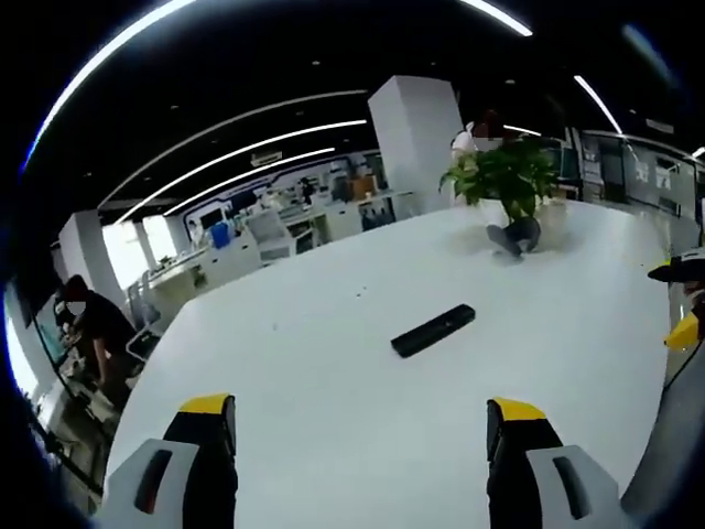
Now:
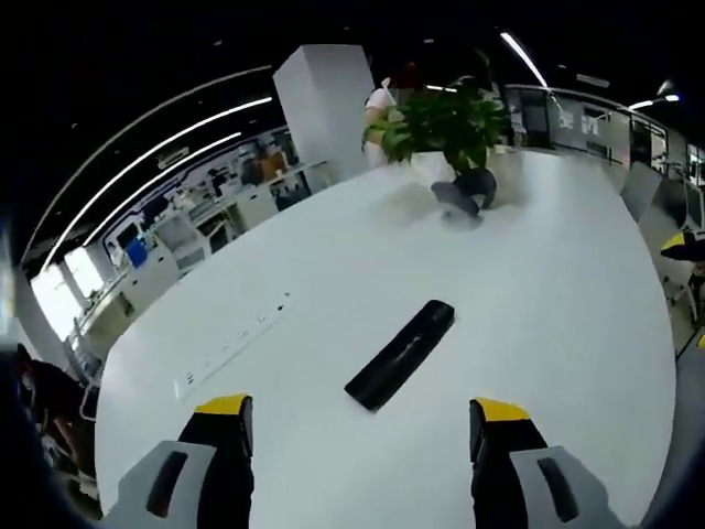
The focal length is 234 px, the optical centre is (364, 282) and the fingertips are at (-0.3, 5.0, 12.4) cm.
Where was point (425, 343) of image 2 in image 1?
[450, 328]
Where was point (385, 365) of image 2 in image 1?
[421, 334]
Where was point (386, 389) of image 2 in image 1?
[416, 348]
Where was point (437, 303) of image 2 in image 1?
[466, 307]
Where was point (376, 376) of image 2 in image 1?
[410, 341]
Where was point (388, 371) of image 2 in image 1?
[420, 340]
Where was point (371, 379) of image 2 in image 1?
[407, 343]
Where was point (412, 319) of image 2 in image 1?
[446, 312]
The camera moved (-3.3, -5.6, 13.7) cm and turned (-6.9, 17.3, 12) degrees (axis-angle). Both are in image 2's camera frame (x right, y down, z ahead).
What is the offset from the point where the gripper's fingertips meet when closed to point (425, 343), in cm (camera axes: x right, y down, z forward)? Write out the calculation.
Match in image 1: (450, 328)
Lens distortion: small
Without the rotation = (450, 328) rotated by (6.9, -17.3, -12) degrees = (380, 287)
Disparity in y = 287 - 343 = -56 px
Pixels from centre = 287 - 282 = 5 px
Depth = (focal length * move down - pixels from centre * move ahead) / disparity = (234 * (-5.6) - 5 * 13.7) / (-56) = (-1310.4 - 68.5) / (-56) = -1378.9 / (-56) = 24.6 cm
Right of the camera ~ 6.8 cm
Down from the camera ~ 6.7 cm
Offset = (right, down, depth) - fingertips = (6.8, 6.7, 24.6) - (-0.3, 5.0, 12.4) = (7.1, 1.7, 12.2) cm
Between the fingers? no
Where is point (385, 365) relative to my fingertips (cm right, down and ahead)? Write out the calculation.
Match in image 1: (421, 334)
Lens distortion: small
Without the rotation = (421, 334) rotated by (6.9, -17.3, -12) degrees = (355, 299)
Disparity in y = 299 - 365 = -66 px
Pixels from centre = 299 - 282 = 17 px
Depth = (focal length * move down - pixels from centre * move ahead) / disparity = (234 * (-5.6) - 17 * 13.7) / (-66) = (-1310.4 - 232.9) / (-66) = -1543.3 / (-66) = 23.4 cm
Right of the camera ~ 2.2 cm
Down from the camera ~ 8.7 cm
Offset = (right, down, depth) - fingertips = (2.2, 8.7, 23.4) - (-0.3, 5.0, 12.4) = (2.5, 3.7, 11.0) cm
Between the fingers? no
